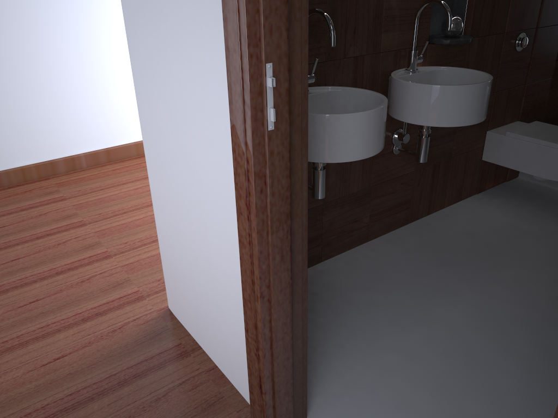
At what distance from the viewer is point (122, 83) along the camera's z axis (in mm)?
3532

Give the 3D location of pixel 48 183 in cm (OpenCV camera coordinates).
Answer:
(-158, -17, 332)

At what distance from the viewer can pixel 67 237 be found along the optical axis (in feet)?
8.64

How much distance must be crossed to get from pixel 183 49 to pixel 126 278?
1.34 meters

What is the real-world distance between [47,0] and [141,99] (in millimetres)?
2012

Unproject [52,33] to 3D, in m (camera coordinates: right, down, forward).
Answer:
(-1.48, -1.15, 3.15)

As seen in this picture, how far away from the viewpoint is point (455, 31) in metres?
2.26

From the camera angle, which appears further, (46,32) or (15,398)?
(46,32)

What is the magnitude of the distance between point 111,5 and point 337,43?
2.07 m

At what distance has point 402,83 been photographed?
198 cm

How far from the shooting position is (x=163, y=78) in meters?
1.42

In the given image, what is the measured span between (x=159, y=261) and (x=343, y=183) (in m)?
0.98

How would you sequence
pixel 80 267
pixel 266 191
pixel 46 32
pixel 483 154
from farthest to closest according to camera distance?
pixel 46 32
pixel 483 154
pixel 80 267
pixel 266 191

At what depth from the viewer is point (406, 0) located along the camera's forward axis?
6.82 ft

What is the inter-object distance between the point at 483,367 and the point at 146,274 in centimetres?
150

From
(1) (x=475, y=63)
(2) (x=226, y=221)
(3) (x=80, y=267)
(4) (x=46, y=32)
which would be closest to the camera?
(2) (x=226, y=221)

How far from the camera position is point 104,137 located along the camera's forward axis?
3590 mm

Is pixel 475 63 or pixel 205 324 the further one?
pixel 475 63

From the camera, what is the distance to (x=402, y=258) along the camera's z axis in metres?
2.37

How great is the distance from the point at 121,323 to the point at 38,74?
2.04 m

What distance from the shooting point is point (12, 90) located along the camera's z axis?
10.3 feet

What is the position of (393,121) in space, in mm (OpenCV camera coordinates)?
(544, -419, 2302)
